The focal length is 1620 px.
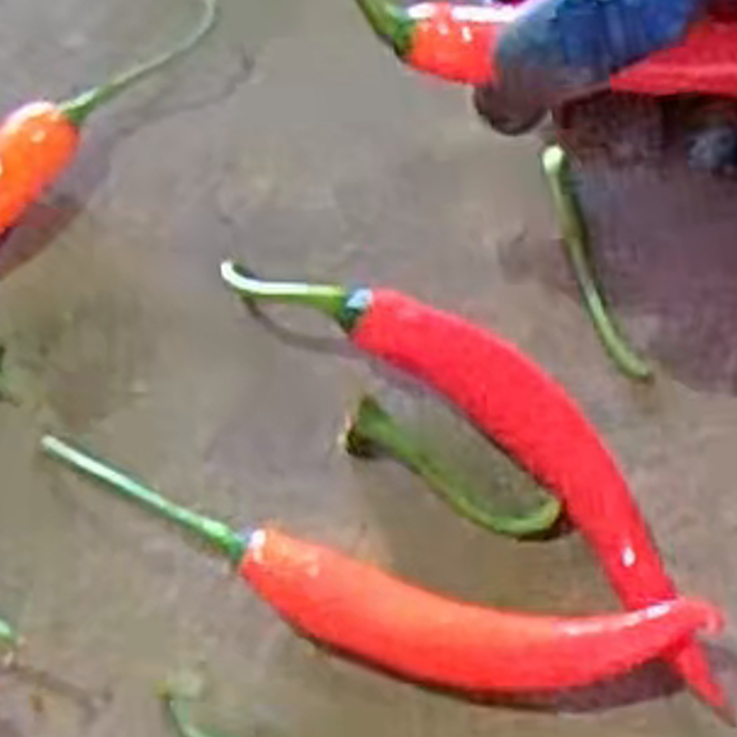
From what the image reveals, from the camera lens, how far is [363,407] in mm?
396

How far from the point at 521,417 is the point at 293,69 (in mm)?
120

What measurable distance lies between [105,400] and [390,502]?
7.7cm

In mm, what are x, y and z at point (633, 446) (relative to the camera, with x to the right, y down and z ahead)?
(66, 20, 407)

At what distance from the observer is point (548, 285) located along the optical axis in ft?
1.386

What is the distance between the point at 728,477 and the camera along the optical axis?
405 mm

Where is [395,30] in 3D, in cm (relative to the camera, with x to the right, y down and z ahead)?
(0.6, -7.6, 36.7)

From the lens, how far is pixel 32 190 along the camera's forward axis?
42.0 centimetres

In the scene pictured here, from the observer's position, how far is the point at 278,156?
435 millimetres

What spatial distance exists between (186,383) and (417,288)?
6.6 cm

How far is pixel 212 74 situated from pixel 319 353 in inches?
3.45

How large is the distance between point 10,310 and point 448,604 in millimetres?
139

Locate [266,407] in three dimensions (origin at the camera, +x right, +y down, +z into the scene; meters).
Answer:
(-0.026, 0.010, 0.411)

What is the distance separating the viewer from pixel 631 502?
389 mm

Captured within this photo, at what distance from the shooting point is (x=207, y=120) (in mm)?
440

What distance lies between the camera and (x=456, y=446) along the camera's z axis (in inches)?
15.80

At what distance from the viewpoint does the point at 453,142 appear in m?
0.433

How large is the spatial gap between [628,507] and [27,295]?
16.4 centimetres
